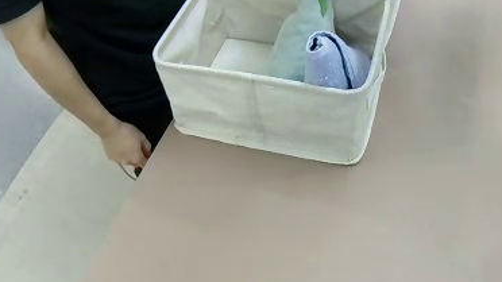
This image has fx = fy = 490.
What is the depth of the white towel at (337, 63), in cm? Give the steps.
True size ≈ 5.7 cm
Opposite edges: (334, 86), (341, 38)
Size in the image = √((341 − 334)² + (86 − 38)²) = 49 px
Distance from the camera = focal length × true size / size in the image = 490 × 5.7 / 49 = 57.0 cm
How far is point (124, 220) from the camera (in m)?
0.633
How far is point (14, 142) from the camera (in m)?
1.866
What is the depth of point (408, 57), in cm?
77.0
